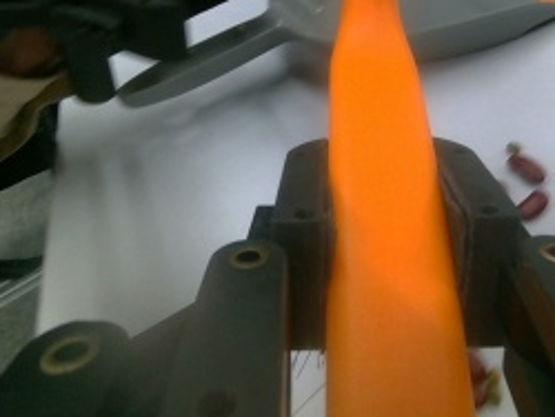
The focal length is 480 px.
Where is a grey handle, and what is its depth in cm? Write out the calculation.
Position in the image: (225, 52)
Edges: (124, 101), (277, 25)
Apparent size = sqrt((277 - 124)^2 + (101 - 25)^2) = 171 px
Physical size ≈ 10.2 cm
Depth = focal length * physical size / apparent size = 480 * 10.2 / 171 = 28.6 cm
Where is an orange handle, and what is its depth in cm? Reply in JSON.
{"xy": [396, 344], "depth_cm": 6.7}
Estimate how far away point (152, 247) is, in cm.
23.8
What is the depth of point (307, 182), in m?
0.09
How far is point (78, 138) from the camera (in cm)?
33.6
